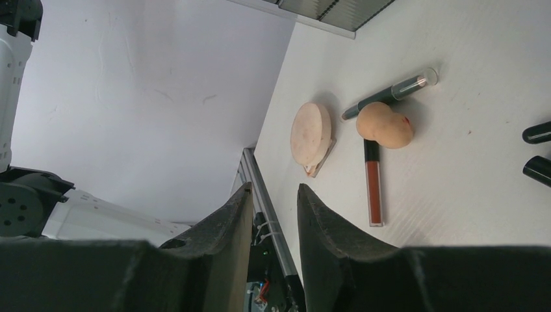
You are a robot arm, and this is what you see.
> Does pixel <166, 166> or pixel <56, 247> sit farther from the camera?
Comparing how far pixel <166, 166> and pixel <56, 247> are from the camera, the farther is pixel <166, 166>.
> How far is pixel <50, 110> to pixel <166, 166>? In m, please.
Measured point to point, pixel <50, 110> and pixel <166, 166> are 0.257m apart.
> What is the distance between the camera and pixel <225, 28>? In m, please.
Looking through the camera, pixel <225, 28> is about 0.550m away.
> Could you check if pixel <390, 125> is closer to the camera than 0.43m? (Y/N)
Y.
> which is nearer, pixel <333, 36> or pixel <50, 110>
When pixel <333, 36> and pixel <50, 110> are compared by distance to the camera, the closer is pixel <333, 36>.
> If I'm looking through this camera, how far away is pixel <251, 83>? In m, please.
From the lens, pixel <251, 83> is about 0.632m away.
> Please compute the straight-line distance between pixel <333, 36> and pixel <225, 28>. In m, please.
The vector from pixel <333, 36> to pixel <225, 28> has a length of 0.254m.
